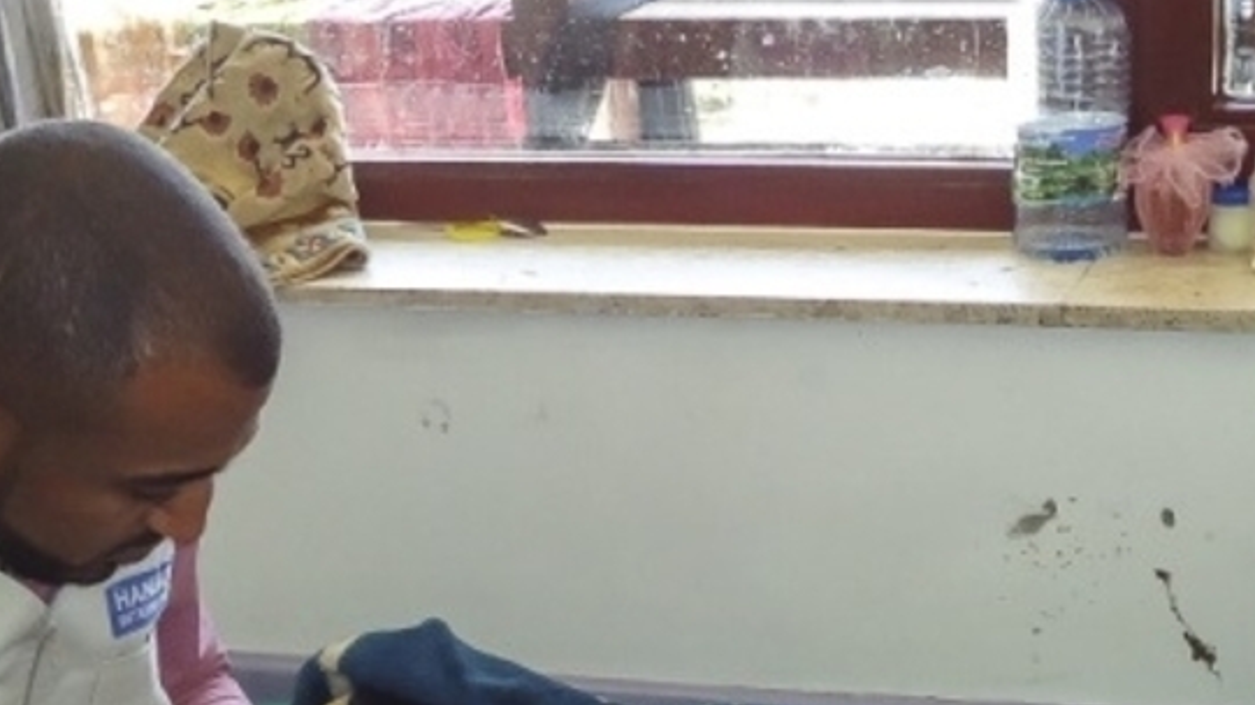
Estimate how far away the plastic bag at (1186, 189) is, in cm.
210.7
